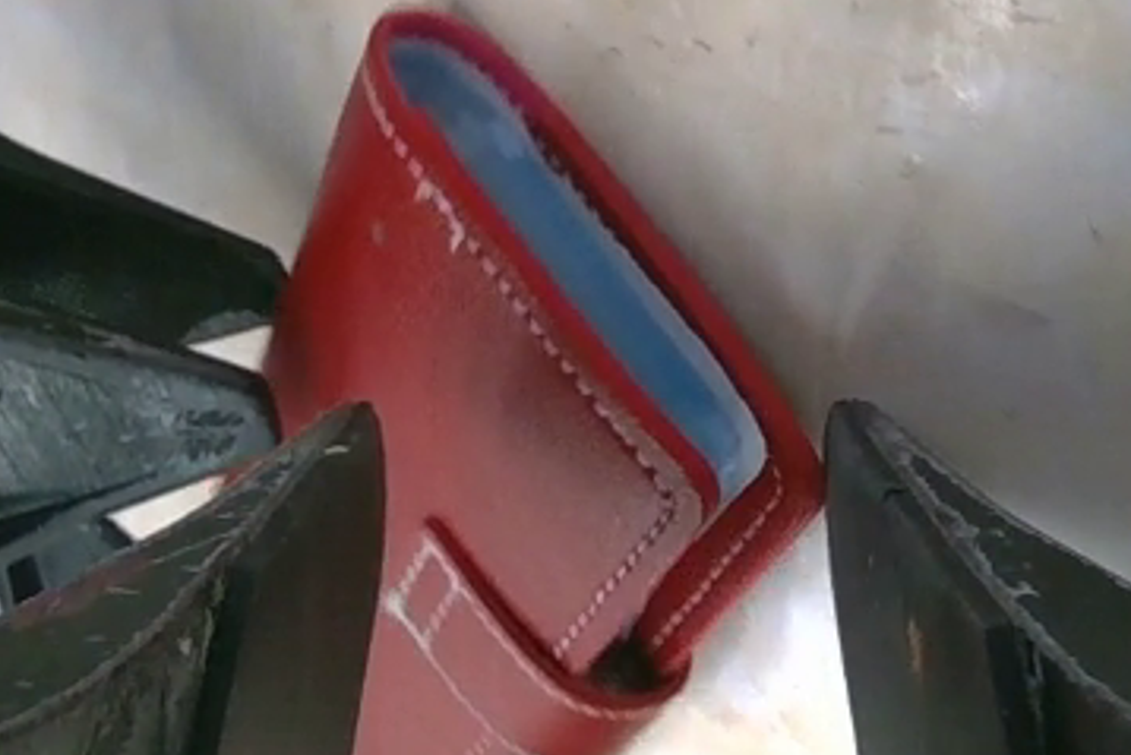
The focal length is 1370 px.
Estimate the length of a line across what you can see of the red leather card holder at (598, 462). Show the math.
Actual size ≈ 7.4 cm
Edge pixels: (302, 245), (665, 698)
Apparent size = √((665 − 302)² + (698 − 245)²) = 580 px
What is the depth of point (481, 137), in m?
0.16
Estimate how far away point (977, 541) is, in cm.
10.2
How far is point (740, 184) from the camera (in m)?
0.15
